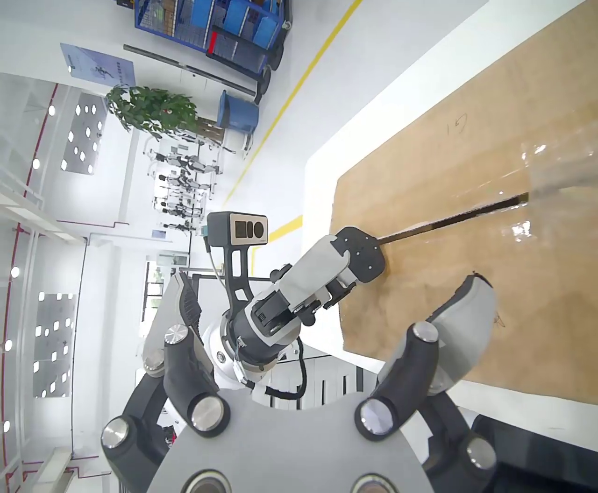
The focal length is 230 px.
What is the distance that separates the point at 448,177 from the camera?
0.606 ft

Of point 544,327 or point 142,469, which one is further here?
point 544,327

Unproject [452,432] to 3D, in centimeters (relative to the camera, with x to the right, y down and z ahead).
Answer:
(5.1, 5.8, 7.0)

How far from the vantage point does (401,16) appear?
1.165 meters

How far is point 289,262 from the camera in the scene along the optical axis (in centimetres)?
221.8

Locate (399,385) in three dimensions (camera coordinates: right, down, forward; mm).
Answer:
(30, 39, 65)

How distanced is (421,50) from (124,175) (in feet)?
16.606

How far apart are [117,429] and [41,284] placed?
18.659ft

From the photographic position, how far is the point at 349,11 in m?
1.592

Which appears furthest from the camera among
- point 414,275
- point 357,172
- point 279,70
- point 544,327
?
point 279,70

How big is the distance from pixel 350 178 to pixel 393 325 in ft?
0.610

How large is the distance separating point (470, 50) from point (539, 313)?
0.421 meters

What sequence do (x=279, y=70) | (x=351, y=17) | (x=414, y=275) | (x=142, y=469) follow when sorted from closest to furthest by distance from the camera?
(x=142, y=469) → (x=414, y=275) → (x=351, y=17) → (x=279, y=70)

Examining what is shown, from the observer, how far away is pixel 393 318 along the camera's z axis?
9.05 inches

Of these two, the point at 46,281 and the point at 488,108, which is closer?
the point at 488,108

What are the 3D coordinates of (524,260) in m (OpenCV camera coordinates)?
(0.149, 0.006, 0.140)

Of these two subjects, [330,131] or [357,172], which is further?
[330,131]

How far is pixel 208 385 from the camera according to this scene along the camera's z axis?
6.9cm

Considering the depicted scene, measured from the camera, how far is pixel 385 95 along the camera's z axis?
47.9 centimetres

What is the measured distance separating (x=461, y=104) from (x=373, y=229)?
0.137 metres

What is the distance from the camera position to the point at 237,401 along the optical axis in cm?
6.3

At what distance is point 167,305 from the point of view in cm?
10.4

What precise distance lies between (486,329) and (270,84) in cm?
391.5
